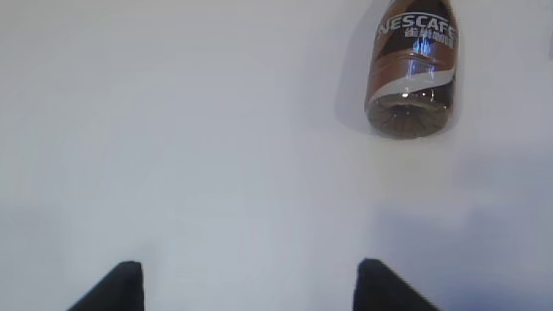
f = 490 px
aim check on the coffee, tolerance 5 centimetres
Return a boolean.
false
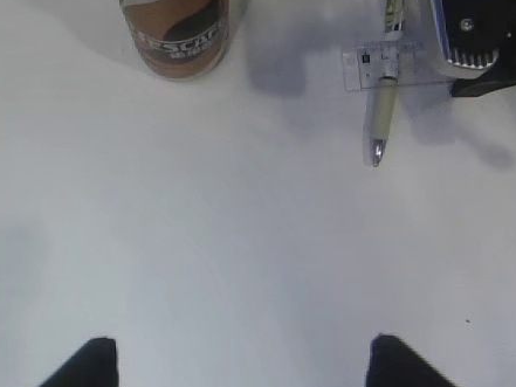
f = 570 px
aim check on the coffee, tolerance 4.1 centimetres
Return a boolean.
false
